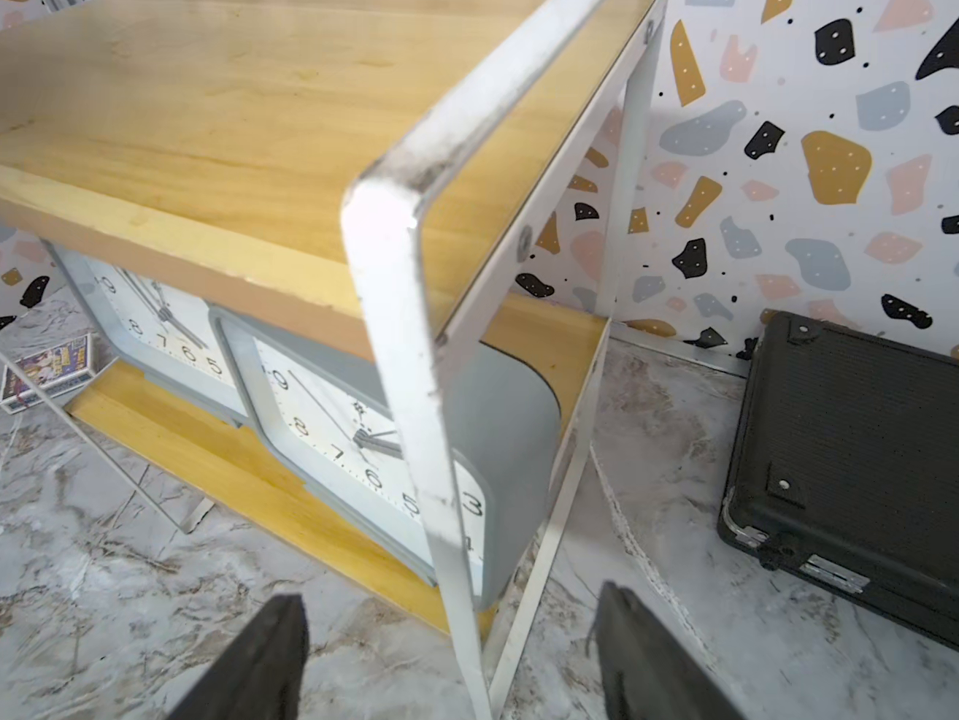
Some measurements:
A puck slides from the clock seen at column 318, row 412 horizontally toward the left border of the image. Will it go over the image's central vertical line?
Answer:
no
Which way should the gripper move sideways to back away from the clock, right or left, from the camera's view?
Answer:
right
